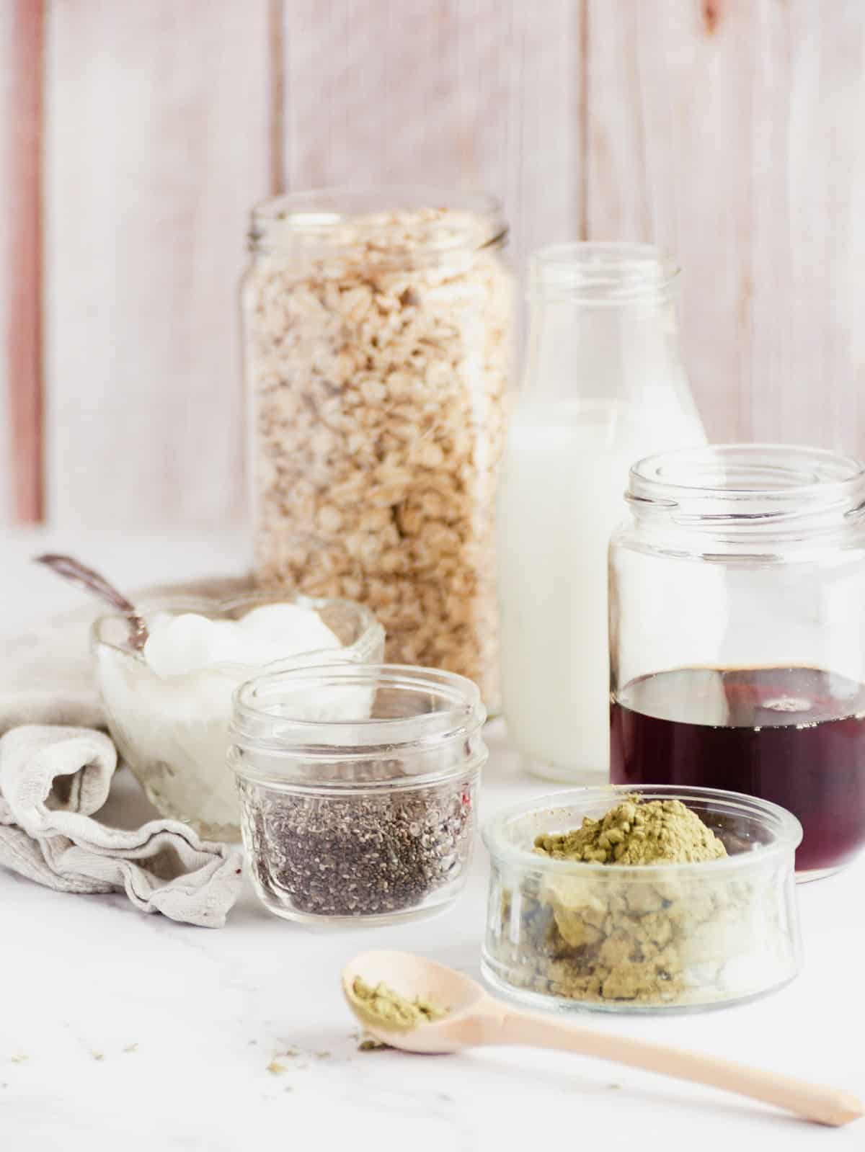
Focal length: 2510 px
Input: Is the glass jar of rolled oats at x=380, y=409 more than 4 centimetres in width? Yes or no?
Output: yes
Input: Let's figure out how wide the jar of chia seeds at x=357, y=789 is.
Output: Approximately 6.9 centimetres.
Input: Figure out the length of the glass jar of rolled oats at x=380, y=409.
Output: 16.4 centimetres or so.
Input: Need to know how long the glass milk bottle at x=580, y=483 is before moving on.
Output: Estimated 17.7 centimetres.
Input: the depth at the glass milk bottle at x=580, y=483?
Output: Roughly 82.5 centimetres.
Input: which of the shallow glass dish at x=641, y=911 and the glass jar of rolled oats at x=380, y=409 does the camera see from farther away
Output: The glass jar of rolled oats is further.
